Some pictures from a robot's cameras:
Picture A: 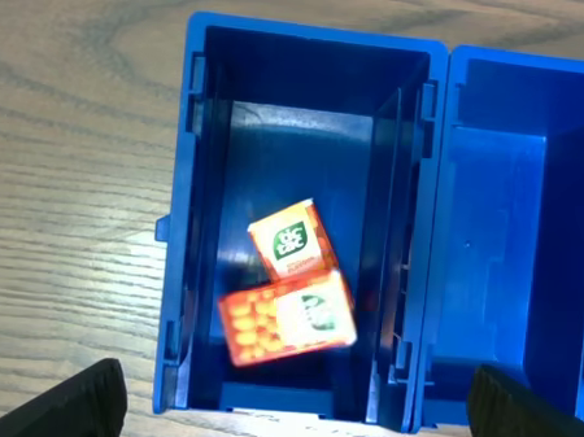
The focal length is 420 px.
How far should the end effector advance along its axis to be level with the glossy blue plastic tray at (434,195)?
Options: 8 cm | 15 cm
8 cm
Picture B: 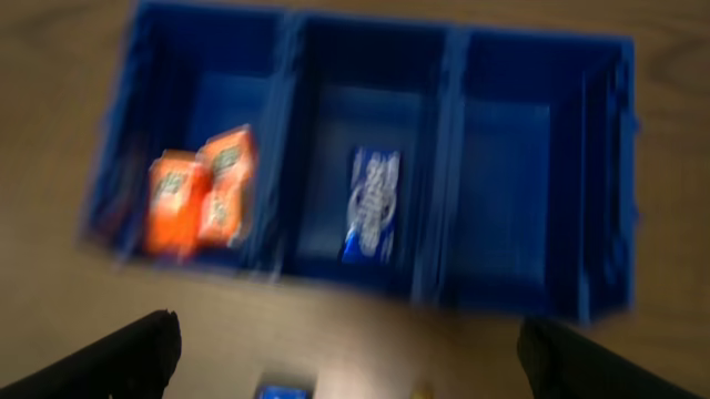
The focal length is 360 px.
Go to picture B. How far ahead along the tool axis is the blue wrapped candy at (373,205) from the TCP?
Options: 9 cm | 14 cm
14 cm
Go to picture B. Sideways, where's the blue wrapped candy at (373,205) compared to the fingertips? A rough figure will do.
right by 1 cm
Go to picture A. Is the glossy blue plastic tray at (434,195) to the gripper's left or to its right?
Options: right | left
right
